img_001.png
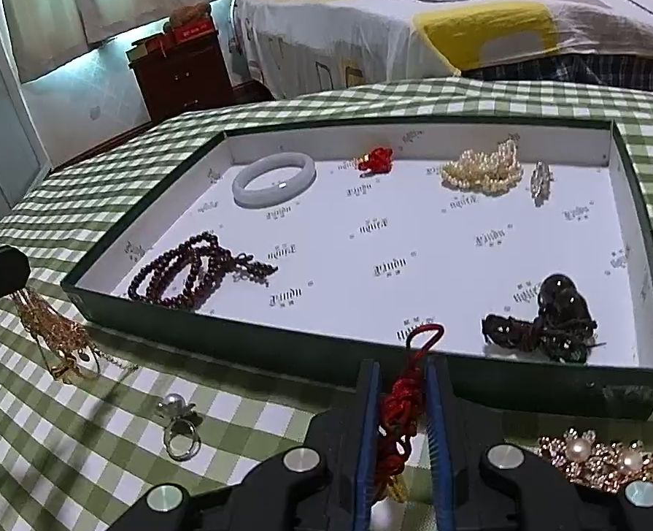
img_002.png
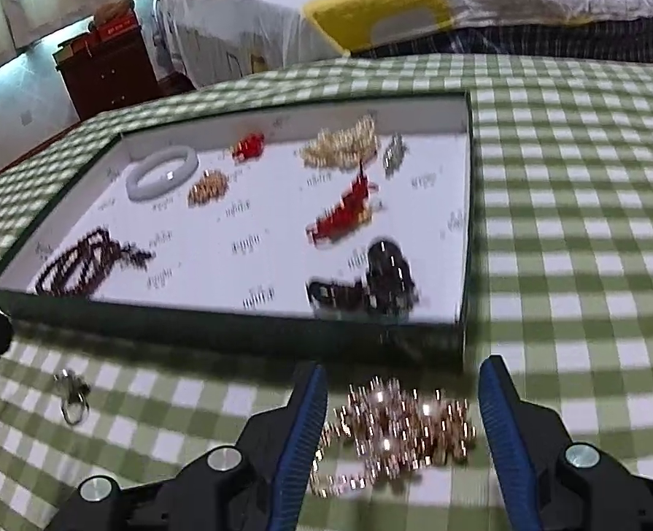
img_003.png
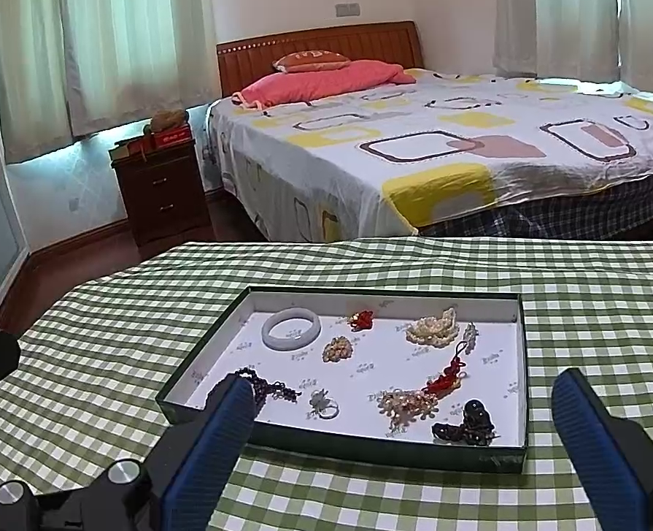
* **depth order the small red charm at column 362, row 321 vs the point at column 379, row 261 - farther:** the point at column 379, row 261
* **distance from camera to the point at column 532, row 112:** 124.2 cm
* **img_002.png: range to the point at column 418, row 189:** 27.3 cm
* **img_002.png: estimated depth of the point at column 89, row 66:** 180.9 cm
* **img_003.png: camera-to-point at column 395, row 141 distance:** 100.1 cm
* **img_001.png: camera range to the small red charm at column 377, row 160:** 32.6 cm
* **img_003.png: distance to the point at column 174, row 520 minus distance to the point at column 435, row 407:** -30.4 cm
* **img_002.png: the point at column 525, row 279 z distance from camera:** 20.4 cm
